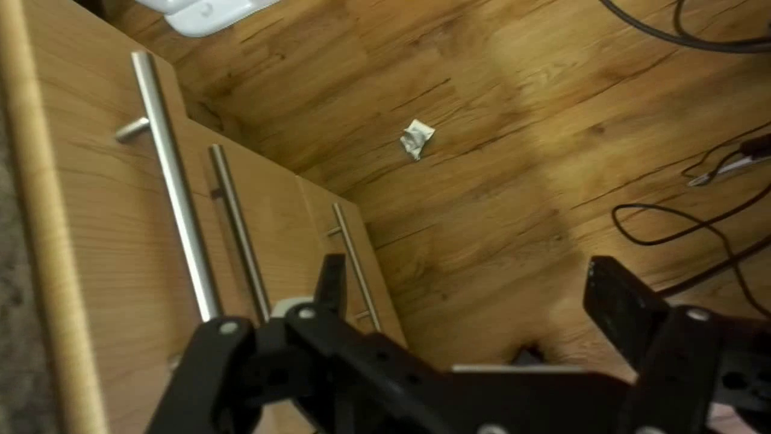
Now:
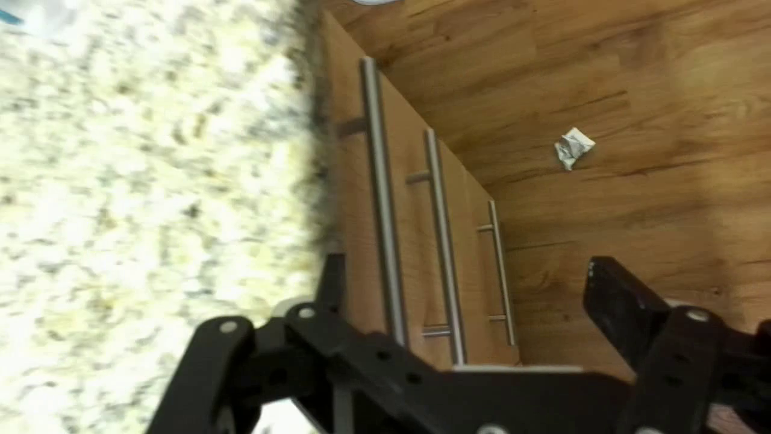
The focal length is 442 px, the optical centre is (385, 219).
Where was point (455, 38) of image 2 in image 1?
[288, 55]
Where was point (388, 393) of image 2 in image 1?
on the gripper
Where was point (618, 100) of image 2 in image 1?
[445, 88]
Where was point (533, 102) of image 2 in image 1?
[373, 103]
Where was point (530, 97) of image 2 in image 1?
[369, 99]
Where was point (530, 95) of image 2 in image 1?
[369, 97]
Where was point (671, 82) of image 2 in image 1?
[484, 64]
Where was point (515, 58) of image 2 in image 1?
[348, 64]
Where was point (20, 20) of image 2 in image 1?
out of view
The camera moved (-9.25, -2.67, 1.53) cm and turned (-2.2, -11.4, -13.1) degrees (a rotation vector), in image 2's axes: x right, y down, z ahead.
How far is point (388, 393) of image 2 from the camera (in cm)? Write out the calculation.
Match in image 1: it moves with the camera, so can't triangulate
Depth by eye ~ 8.2 cm
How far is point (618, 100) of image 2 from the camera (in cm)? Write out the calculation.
Match in image 1: (445, 88)
Lens distortion: small
Without the rotation = (445, 88) rotated by (2.2, 11.4, 13.1) degrees = (572, 90)
Parallax in x = 572 - 618 = -46 px
Pixels from centre = 572 - 385 = 187 px
Depth = (focal length * move right - pixels from centre * move ahead) / parallax = (442 * (-9.25) - 187 * 1.53) / (-46) = (-4088.5 - 286.11) / (-46) = -4374.61 / (-46) = 95.1 cm
